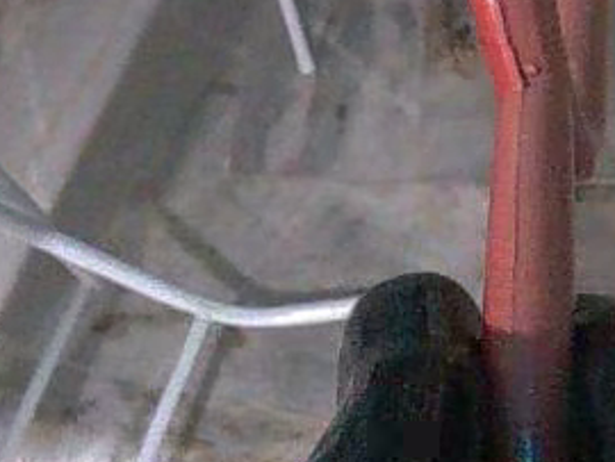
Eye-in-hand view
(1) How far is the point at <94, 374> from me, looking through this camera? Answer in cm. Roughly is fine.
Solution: Around 123 centimetres.
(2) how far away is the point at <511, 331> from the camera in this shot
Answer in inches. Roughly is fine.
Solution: Estimated at 3 inches.
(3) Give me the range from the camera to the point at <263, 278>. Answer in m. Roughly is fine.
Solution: Estimated at 1.15 metres.
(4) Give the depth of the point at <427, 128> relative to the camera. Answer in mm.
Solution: Depth: 1127 millimetres.
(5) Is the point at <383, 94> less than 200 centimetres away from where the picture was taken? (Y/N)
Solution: Y
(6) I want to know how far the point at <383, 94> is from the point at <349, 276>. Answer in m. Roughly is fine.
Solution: Somewhere around 0.27 metres.
